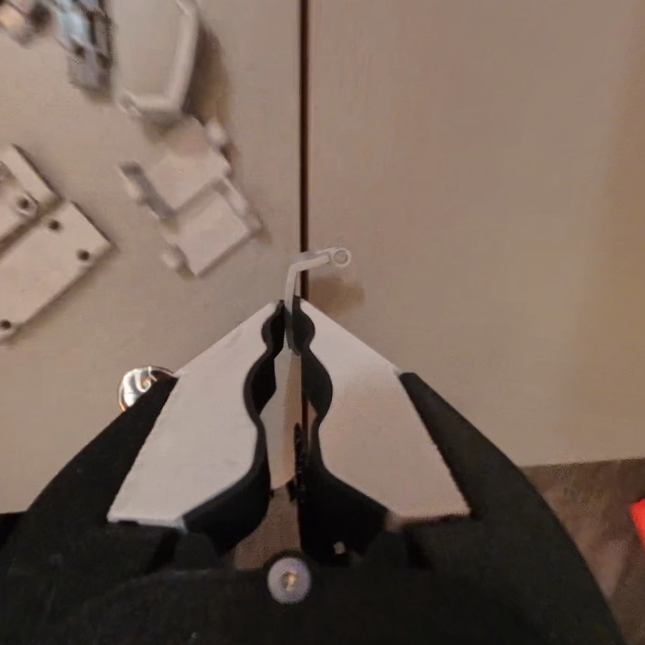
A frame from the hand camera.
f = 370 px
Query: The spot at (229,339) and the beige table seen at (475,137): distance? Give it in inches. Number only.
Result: 5.8
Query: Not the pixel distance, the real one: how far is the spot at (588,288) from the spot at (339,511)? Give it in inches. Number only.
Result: 7.9
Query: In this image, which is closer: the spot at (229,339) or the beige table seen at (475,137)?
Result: spot at (229,339)
